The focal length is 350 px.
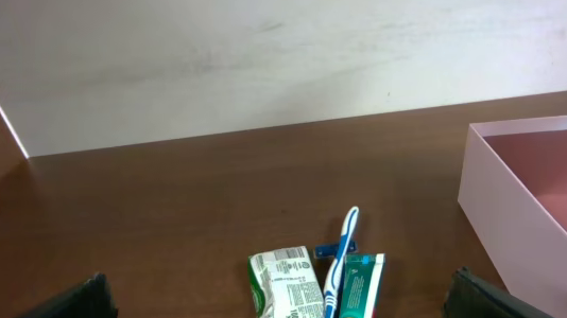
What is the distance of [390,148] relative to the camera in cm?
50.0

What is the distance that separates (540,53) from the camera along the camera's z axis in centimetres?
56.0

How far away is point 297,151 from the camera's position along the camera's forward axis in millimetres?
534

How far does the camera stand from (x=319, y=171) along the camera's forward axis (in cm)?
47.5

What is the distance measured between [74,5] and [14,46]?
135mm

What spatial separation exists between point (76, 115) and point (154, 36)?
0.216 meters

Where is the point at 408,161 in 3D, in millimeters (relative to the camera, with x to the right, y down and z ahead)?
(168, 4, 464)

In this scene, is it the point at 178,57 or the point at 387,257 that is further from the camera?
the point at 178,57

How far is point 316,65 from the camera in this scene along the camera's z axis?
0.577 m

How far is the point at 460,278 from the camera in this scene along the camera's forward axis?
0.288ft

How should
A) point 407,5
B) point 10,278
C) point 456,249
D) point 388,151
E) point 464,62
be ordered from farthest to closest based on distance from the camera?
point 464,62 → point 407,5 → point 388,151 → point 10,278 → point 456,249

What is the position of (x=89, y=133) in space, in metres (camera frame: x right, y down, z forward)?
(-0.363, -0.049, 0.644)

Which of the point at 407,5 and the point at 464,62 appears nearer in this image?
the point at 407,5

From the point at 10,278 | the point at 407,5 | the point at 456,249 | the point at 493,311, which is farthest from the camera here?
the point at 407,5

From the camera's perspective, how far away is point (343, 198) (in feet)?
1.356

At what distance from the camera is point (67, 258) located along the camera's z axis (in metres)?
0.388

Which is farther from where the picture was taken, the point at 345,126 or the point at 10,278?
the point at 345,126

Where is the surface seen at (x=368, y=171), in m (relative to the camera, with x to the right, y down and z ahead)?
(0.113, 0.016, 0.457)

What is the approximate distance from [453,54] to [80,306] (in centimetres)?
61.8

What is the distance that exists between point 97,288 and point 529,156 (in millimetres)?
383

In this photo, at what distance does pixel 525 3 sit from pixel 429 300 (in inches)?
19.58

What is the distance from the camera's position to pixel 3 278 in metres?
0.373

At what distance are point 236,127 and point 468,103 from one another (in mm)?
413
